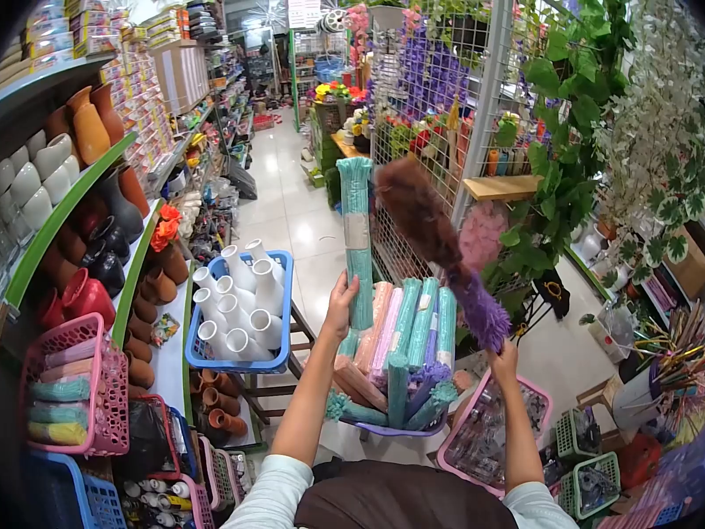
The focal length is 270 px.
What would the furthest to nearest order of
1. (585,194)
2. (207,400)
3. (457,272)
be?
(207,400) > (585,194) > (457,272)

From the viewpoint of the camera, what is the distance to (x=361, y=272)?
463 mm

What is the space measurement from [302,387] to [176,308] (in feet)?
3.114

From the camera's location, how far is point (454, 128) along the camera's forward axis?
718mm

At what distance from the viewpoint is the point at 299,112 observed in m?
3.526

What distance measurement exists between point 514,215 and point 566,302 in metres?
1.423

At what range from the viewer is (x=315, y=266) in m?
2.222

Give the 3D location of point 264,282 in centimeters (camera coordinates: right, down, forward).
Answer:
(-25.4, 5.2, 75.5)

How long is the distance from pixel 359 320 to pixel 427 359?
0.944 ft

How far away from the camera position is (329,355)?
0.441m

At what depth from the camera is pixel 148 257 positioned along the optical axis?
924 millimetres

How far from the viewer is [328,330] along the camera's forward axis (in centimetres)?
44.4

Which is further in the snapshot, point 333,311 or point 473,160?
point 473,160

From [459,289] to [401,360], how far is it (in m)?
0.274

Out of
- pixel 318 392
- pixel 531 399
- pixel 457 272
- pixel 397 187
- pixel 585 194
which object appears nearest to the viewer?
pixel 397 187

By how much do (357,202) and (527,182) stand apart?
1.874ft

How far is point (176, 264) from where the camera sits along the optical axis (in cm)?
105.5

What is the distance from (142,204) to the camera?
0.849 metres

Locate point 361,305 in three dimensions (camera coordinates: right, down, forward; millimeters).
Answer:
(17, 72, 473)

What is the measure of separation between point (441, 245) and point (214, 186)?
220.7 centimetres

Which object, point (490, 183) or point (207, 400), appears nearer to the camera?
point (490, 183)

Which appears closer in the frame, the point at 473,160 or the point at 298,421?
the point at 298,421

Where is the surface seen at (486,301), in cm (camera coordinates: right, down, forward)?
(21.0, 5.7, 38.7)
